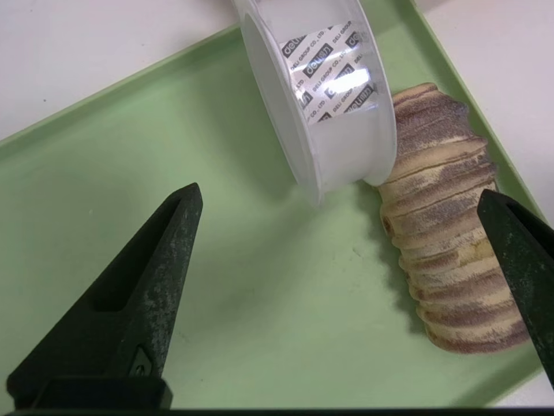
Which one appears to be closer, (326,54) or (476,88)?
(326,54)

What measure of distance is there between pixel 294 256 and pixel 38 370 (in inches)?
6.50

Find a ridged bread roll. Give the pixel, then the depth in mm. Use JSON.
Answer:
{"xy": [442, 231], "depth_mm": 182}

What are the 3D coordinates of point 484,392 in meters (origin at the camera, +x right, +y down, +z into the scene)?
(0.126, 0.111, 0.212)

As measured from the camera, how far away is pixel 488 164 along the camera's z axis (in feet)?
0.624

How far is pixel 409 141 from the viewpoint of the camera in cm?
19.0

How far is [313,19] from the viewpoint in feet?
0.435

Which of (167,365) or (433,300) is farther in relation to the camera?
(167,365)

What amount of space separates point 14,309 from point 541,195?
0.326m

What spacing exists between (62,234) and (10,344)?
0.215 feet

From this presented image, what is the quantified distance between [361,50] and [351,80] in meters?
0.011

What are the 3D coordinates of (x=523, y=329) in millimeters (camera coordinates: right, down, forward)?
(130, 64, 183)

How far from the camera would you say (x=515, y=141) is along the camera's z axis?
0.230 metres

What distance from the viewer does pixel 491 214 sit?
0.361 ft

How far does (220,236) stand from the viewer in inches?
8.83

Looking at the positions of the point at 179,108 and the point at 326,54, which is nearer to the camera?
the point at 326,54

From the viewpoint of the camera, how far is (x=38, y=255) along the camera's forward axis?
0.224m

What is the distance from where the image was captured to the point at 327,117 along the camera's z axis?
0.136m
